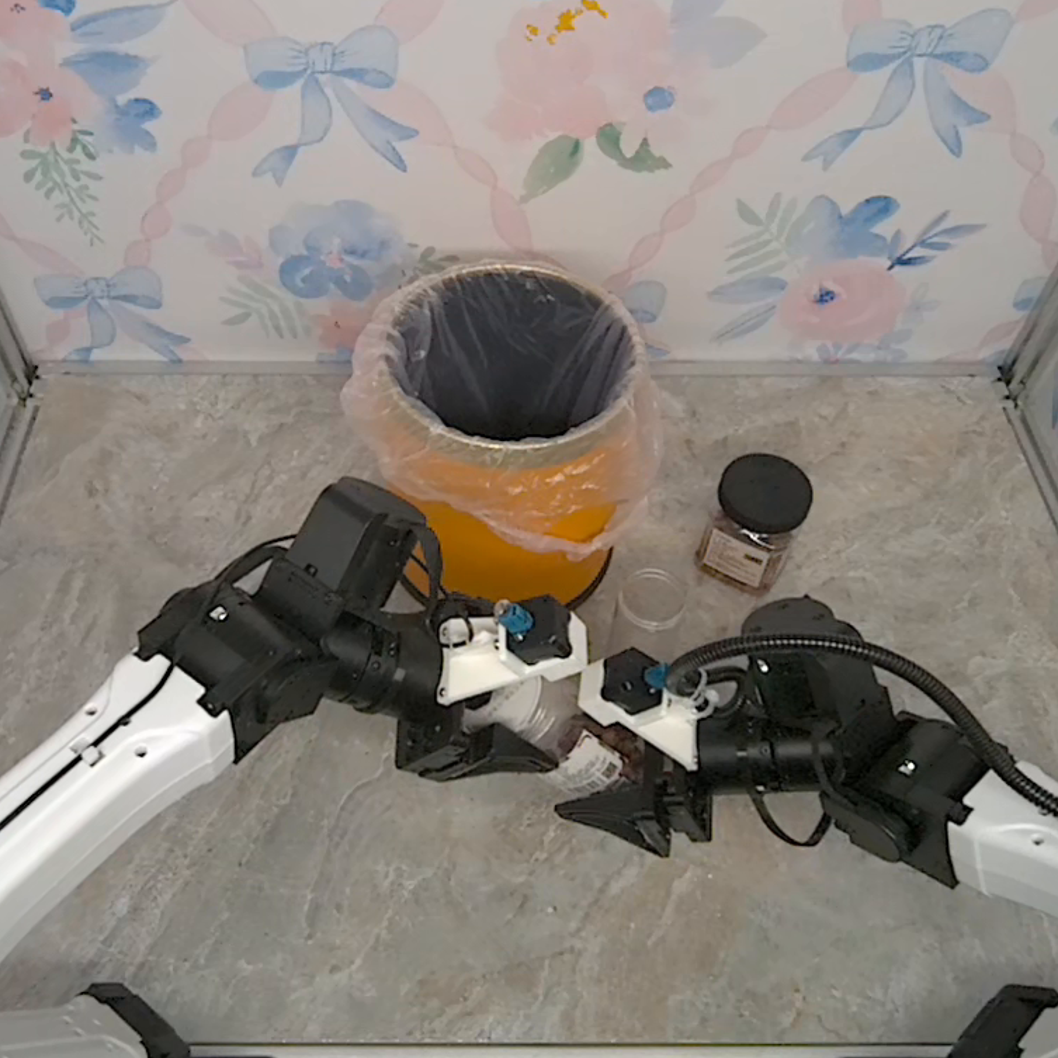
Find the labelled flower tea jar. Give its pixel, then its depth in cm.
(765, 492), 99.2 cm
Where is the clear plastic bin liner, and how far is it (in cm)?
(469, 387), 102.9 cm
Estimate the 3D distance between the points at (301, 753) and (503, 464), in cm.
33.2
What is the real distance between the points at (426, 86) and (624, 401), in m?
0.382
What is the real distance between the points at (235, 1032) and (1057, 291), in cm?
110.7
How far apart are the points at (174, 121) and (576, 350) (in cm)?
45.2
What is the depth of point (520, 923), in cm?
84.8
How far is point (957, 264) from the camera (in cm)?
115.9
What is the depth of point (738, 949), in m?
0.836
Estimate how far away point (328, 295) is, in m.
1.191
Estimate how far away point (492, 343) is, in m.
1.015
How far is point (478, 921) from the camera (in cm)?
84.9
